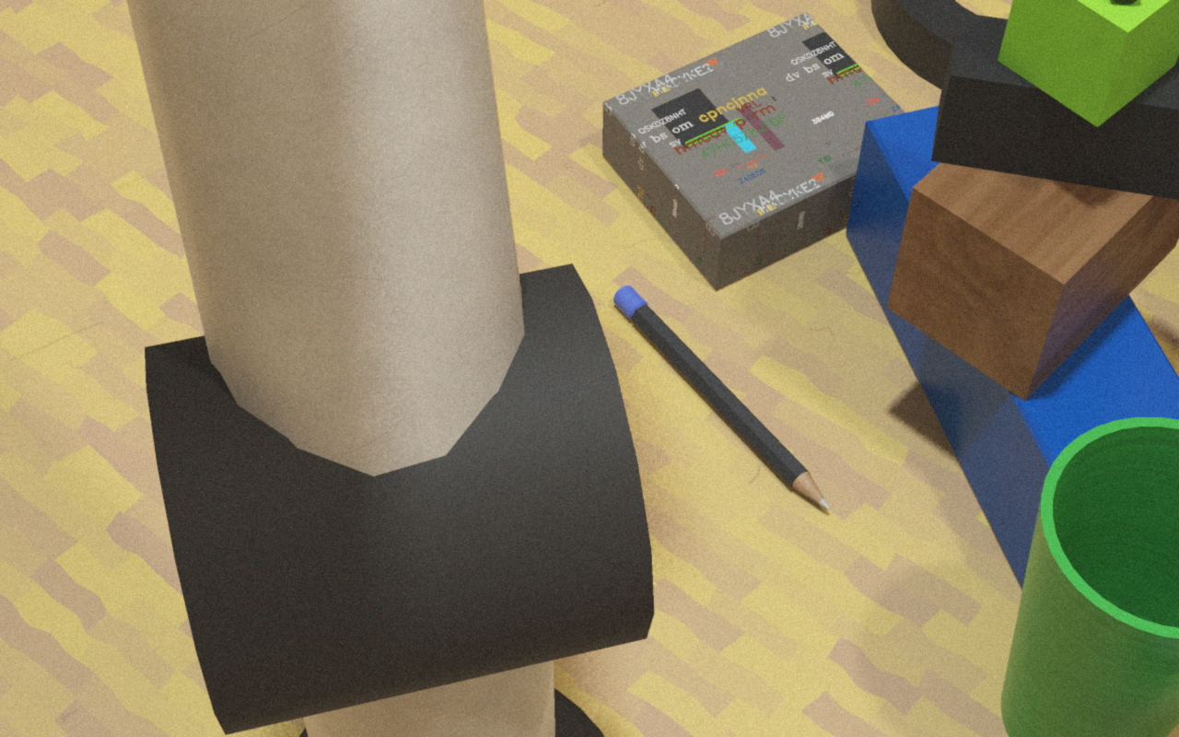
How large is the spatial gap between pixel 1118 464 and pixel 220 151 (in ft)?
0.938

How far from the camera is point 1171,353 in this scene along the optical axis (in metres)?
0.630

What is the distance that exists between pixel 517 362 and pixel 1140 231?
265mm

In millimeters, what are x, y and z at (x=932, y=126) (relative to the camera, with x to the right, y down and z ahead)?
(113, -80, 610)

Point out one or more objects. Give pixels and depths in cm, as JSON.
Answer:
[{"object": "block", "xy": [1021, 265], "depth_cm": 50.8}, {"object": "box", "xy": [748, 146], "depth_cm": 64.6}]

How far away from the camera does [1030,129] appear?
1.669 feet

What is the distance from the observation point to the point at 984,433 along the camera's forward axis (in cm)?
57.5

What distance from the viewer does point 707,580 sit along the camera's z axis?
0.577 meters

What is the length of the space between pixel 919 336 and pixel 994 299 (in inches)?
3.37

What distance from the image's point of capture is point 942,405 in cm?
60.5

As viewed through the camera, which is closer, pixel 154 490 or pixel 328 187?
pixel 328 187

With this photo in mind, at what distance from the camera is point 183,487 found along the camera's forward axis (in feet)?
1.050

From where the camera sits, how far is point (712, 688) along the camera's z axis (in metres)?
0.555

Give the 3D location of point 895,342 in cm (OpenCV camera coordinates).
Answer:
(10.5, -0.9, 63.2)

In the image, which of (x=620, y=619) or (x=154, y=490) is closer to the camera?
(x=620, y=619)

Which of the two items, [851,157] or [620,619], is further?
[851,157]

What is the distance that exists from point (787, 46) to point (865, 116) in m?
0.043

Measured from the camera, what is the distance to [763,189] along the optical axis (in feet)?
2.081
